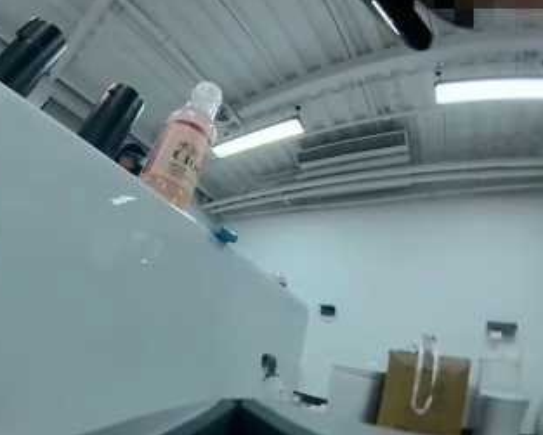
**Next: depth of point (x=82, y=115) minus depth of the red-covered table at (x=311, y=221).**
no red-covered table in this image

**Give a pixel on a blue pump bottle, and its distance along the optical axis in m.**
blue pump bottle not found

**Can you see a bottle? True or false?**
true

